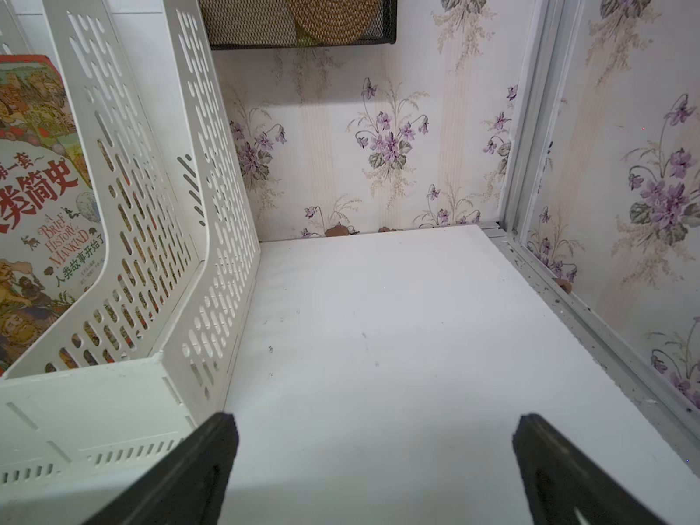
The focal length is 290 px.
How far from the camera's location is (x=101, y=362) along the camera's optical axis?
0.238m

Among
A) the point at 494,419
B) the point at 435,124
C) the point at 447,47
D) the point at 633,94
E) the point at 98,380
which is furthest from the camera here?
the point at 435,124

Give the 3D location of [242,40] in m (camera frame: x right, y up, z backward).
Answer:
(-0.112, 0.218, -0.317)

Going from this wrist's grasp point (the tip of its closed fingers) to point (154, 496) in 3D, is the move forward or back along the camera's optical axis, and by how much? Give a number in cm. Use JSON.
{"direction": "back", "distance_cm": 2.5}

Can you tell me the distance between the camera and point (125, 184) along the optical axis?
0.284 m

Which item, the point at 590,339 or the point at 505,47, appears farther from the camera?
the point at 505,47

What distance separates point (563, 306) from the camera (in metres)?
0.323

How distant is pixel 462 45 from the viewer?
401 millimetres

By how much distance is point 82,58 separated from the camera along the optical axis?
0.830 feet

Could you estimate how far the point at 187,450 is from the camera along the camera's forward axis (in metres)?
0.082

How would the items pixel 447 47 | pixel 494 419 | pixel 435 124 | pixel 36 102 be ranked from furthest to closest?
1. pixel 435 124
2. pixel 447 47
3. pixel 36 102
4. pixel 494 419

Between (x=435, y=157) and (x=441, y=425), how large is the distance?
38.4 centimetres

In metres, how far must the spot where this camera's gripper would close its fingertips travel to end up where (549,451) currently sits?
0.050

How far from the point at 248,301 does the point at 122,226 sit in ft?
0.430

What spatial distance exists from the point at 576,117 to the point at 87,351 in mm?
582

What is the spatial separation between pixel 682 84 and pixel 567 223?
184 millimetres

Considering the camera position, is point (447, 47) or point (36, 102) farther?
point (447, 47)

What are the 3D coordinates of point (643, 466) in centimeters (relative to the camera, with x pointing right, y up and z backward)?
(19.4, -12.5, -18.0)

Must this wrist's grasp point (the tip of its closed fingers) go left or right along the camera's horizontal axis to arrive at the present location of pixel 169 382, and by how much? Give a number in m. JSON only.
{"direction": "left", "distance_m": 0.115}

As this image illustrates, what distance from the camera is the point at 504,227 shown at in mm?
516

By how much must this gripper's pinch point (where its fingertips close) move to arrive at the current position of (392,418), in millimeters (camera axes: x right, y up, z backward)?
(26, -61, -128)

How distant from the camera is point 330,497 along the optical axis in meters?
0.185

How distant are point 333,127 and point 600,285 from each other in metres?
0.422

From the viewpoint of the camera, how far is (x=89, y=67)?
258mm

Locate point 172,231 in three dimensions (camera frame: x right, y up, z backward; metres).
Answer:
(-0.205, 0.034, -0.359)

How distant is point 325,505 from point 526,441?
150mm

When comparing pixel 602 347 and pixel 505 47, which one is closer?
pixel 602 347
